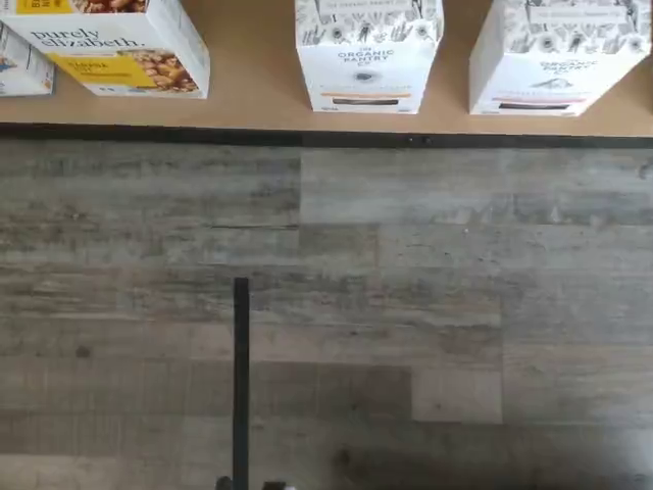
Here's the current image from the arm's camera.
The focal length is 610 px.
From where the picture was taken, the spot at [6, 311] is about 78.1 centimetres away.
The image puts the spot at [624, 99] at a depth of 69.2 centimetres.
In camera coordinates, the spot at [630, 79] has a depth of 69.4 centimetres.
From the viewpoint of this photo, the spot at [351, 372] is 74.8 centimetres away.
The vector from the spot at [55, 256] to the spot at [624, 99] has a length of 70.5 centimetres.
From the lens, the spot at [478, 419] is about 73.3 centimetres away.
